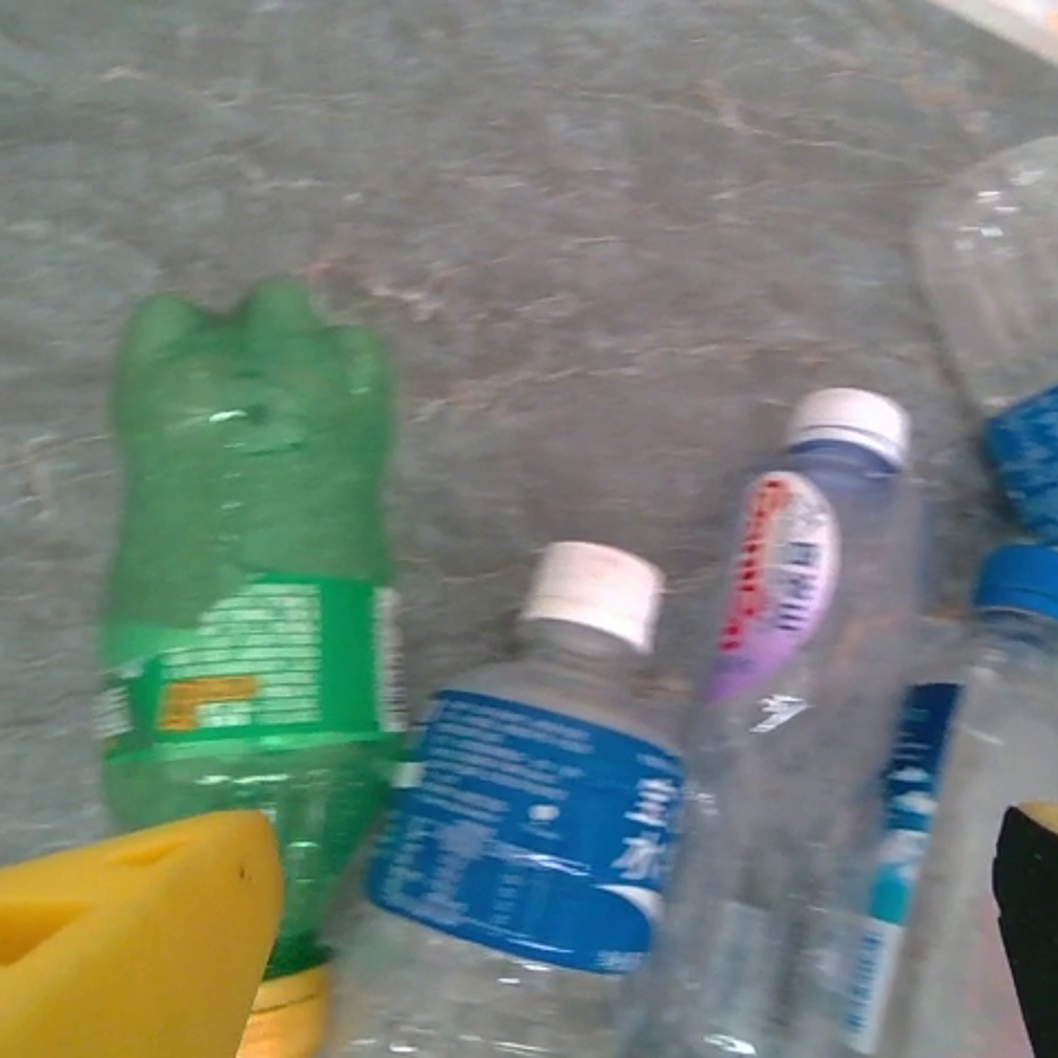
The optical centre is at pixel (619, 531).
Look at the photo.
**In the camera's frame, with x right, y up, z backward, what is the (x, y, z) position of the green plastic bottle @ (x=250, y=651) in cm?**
(-7.0, -2.3, -16.3)

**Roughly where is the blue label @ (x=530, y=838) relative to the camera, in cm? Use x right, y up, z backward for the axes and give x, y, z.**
(-1.7, -5.9, -16.7)

